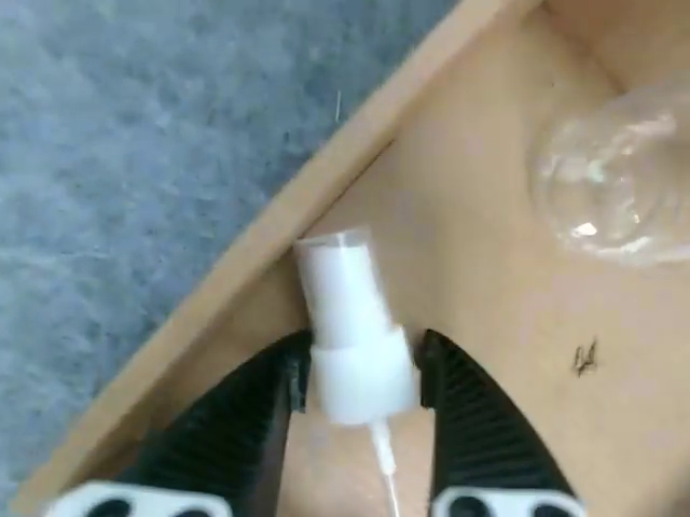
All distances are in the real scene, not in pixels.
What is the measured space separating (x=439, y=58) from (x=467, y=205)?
0.048m

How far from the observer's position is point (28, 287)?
0.385ft

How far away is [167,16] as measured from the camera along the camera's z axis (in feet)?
0.378

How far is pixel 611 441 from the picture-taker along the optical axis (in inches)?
5.06

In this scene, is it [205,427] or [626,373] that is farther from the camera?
[626,373]

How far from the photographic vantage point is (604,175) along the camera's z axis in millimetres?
122

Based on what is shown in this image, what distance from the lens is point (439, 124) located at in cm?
12.0

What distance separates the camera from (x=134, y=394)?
0.081 m

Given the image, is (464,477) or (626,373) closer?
(464,477)

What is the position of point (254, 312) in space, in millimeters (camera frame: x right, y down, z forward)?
(-26, 14, 122)

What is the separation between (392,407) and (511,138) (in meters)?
0.071

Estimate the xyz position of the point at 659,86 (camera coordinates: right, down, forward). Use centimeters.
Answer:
(6.6, -3.8, 10.7)

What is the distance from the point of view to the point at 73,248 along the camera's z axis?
11.7 cm

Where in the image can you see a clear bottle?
(613,183)

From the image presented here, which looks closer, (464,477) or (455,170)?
(464,477)

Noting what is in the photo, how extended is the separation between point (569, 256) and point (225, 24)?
10.2 cm

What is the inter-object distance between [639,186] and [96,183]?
0.133 m

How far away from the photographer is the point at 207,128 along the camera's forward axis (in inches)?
4.63
